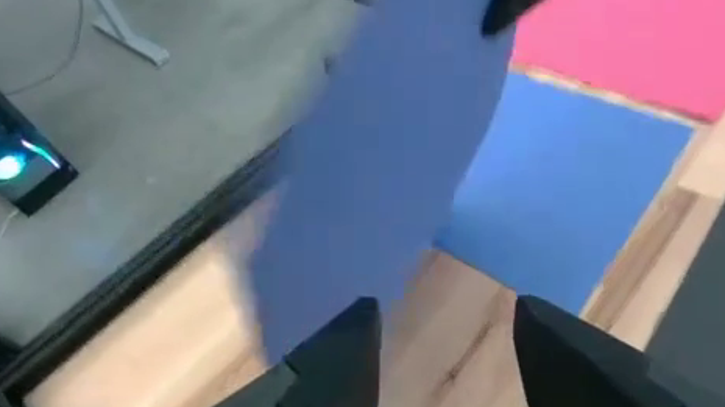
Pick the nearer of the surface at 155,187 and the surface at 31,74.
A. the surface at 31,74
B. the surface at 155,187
B. the surface at 155,187
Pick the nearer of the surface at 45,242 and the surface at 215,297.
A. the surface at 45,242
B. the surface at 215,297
B. the surface at 215,297
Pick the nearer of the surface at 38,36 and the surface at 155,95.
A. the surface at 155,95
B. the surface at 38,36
A. the surface at 155,95
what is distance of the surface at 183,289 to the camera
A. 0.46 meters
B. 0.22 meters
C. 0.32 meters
A. 0.46 meters
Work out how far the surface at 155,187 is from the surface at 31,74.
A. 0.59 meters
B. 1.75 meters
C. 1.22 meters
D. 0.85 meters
C. 1.22 meters
